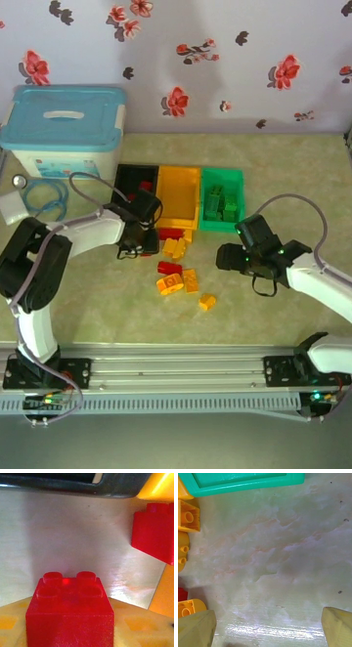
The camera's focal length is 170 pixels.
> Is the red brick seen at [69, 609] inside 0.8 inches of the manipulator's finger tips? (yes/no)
No
